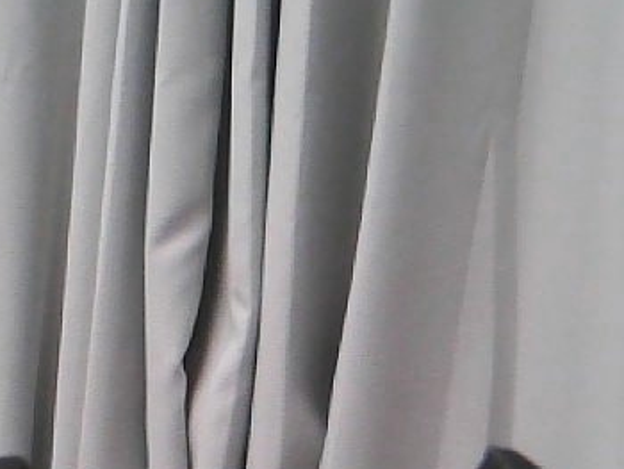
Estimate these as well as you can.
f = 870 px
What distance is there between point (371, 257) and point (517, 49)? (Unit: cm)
18.3

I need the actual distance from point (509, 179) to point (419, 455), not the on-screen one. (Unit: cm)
20.2

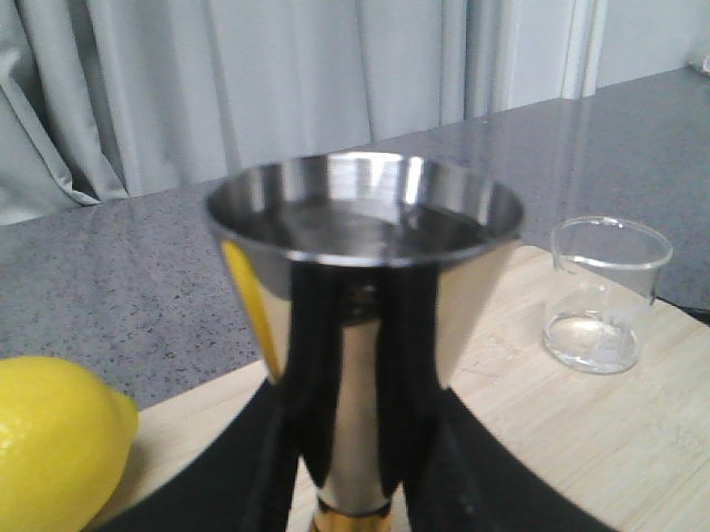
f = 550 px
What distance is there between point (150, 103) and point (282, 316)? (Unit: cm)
50.4

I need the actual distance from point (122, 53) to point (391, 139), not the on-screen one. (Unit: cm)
32.7

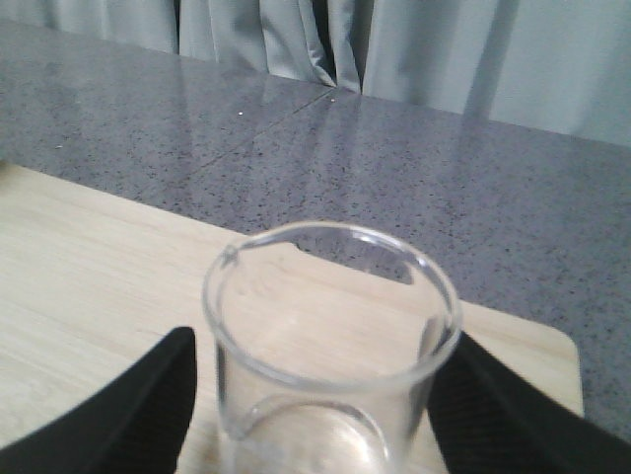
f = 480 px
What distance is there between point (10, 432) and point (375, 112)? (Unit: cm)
39.2

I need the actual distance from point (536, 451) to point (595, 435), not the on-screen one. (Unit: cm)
1.1

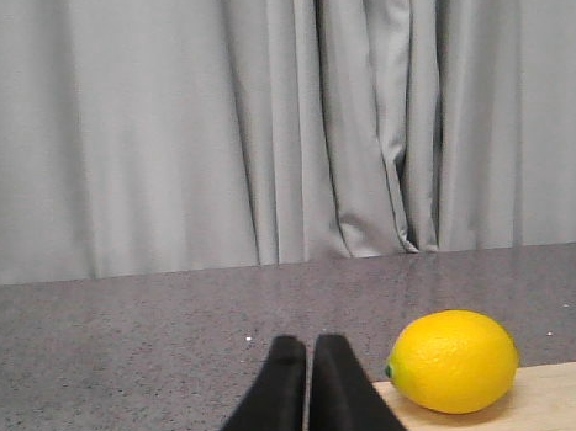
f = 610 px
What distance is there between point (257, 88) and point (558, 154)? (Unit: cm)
40.9

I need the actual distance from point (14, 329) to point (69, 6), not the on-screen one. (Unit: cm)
35.6

